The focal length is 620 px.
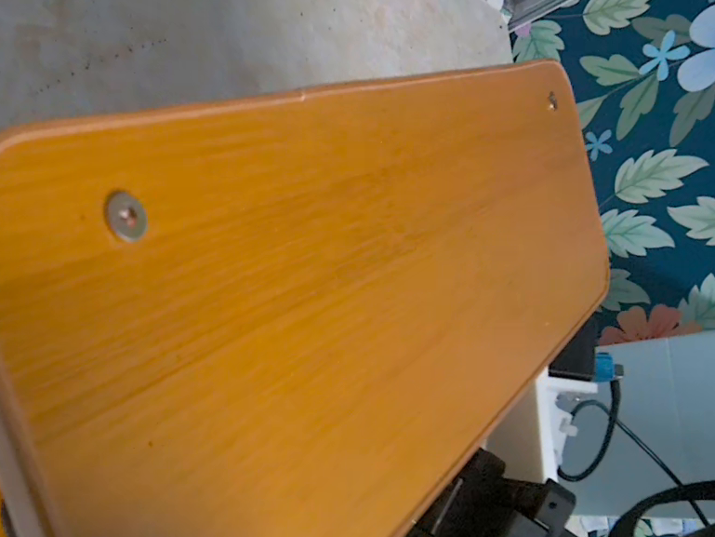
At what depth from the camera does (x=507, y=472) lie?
30.8 cm

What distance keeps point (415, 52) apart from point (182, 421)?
52.4 centimetres

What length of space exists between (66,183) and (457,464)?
0.424 feet

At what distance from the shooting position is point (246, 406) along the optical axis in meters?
0.111

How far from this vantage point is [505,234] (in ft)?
0.765

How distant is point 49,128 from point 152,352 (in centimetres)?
3.5

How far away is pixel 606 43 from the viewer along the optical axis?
31.25 inches

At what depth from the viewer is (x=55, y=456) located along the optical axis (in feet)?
0.250

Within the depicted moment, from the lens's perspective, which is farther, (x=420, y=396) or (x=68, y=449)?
(x=420, y=396)

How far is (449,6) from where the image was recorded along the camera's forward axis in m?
0.665

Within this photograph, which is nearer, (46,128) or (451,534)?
(46,128)

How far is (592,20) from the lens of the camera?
2.626ft

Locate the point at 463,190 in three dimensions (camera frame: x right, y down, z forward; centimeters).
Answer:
(2.8, -2.0, 21.1)

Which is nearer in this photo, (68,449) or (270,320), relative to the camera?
(68,449)

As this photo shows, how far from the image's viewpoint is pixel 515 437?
0.311 m

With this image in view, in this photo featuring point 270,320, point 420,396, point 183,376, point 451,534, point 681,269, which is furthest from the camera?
point 681,269

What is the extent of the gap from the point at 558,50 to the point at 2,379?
0.812m

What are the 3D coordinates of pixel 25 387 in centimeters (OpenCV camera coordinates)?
(-4.4, 1.4, 7.5)

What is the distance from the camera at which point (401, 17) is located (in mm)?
574

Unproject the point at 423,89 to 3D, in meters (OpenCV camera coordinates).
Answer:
(0.015, -0.045, 0.196)

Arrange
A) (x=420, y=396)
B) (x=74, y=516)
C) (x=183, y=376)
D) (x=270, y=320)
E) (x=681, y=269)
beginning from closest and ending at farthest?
1. (x=74, y=516)
2. (x=183, y=376)
3. (x=270, y=320)
4. (x=420, y=396)
5. (x=681, y=269)

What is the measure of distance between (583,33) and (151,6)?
1.926 ft

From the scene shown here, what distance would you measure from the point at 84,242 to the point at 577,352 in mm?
276
